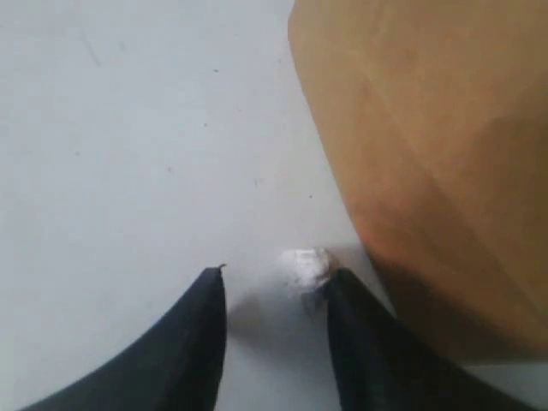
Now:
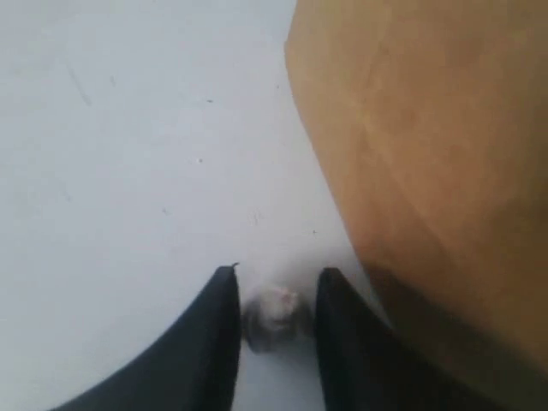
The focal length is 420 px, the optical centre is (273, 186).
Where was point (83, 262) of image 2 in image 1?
[97, 221]
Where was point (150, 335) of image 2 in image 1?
[158, 289]
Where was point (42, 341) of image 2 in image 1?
[56, 290]
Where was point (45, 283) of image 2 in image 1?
[61, 239]
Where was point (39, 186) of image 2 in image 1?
[57, 150]
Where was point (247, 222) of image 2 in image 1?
[251, 193]
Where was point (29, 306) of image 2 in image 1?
[45, 258]
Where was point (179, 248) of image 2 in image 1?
[187, 213]
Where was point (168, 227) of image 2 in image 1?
[177, 193]
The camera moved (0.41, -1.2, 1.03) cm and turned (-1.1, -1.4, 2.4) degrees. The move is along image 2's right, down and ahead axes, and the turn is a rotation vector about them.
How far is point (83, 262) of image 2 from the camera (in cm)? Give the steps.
Same point in image 1: (97, 221)
Lens distortion: small
Corrected for the turn = (97, 221) rotated by (1.1, 1.4, -2.4) degrees = (111, 220)
Disparity in y = 220 - 262 = -42 px
Pixels from centre = 220 - 186 = 34 px
Depth = (focal length * move down - pixels from centre * move ahead) / disparity = (420 * (-1.2) - 34 * 1.03) / (-42) = (-504 - 35.02) / (-42) = -539.02 / (-42) = 12.8 cm
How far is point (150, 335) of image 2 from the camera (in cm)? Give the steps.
Same point in image 1: (158, 289)
Lens distortion: small
Corrected for the turn = (158, 289) rotated by (1.1, 1.4, -2.4) degrees = (174, 284)
Disparity in y = 284 - 335 = -51 px
Pixels from centre = 284 - 186 = 98 px
Depth = (focal length * move down - pixels from centre * move ahead) / disparity = (420 * (-1.2) - 98 * 1.03) / (-51) = (-504 - 100.94) / (-51) = -604.94 / (-51) = 11.9 cm
